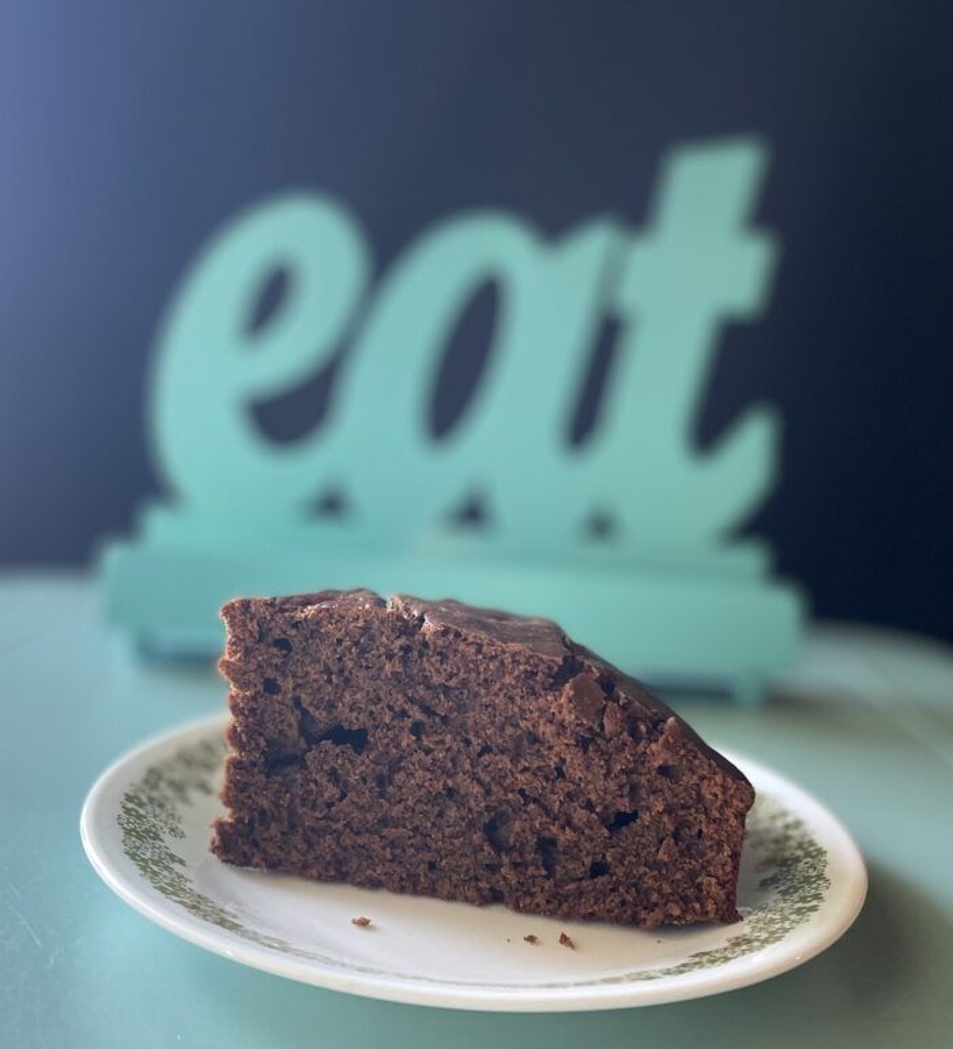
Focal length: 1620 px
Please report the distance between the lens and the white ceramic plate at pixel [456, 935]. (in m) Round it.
I'd estimate 0.34 m.
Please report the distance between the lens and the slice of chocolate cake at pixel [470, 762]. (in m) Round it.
I'd estimate 0.36 m.
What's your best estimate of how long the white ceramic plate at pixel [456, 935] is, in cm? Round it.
15 cm.
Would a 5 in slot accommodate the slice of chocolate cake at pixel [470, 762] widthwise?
Yes
